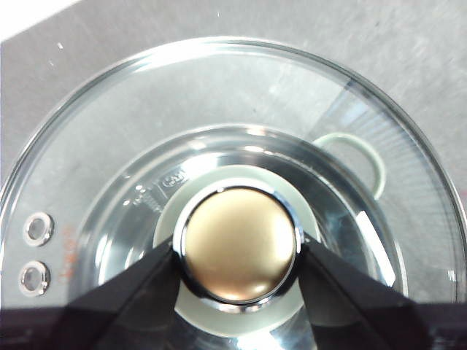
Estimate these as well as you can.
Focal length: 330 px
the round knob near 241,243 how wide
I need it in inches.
about 1.4 in
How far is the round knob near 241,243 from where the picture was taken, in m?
about 0.108 m
